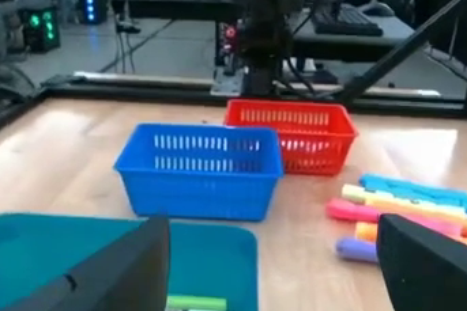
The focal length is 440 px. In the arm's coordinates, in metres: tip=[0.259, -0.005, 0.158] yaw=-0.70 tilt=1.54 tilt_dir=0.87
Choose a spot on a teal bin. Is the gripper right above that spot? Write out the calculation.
Teal bin: pixel (18, 250)
Going straight down, the gripper lands: below the image
Gap right in the image ~ -0.158 m
Gap up in the image ~ 0.172 m
Image right, in the arm's axes = (cos(yaw), sin(yaw)) = (cos(-0.70), sin(-0.70)) = (0.765, -0.644)
Image up, in the arm's axes = (-sin(yaw), cos(yaw)) = (0.644, 0.765)
Move = gap right * image right + gap up * image up = -0.158 * (0.765, -0.644) + 0.172 * (0.644, 0.765) = (-0.010, 0.233) m
Target = tip + move = (0.259, -0.005) + (-0.010, 0.233) = (0.249, 0.228) m
Distance to move = sqrt((-0.010)**2 + 0.233**2) = 0.233 m
Lined up (within 0.02 m)? 0.233 >= 0.02, so no
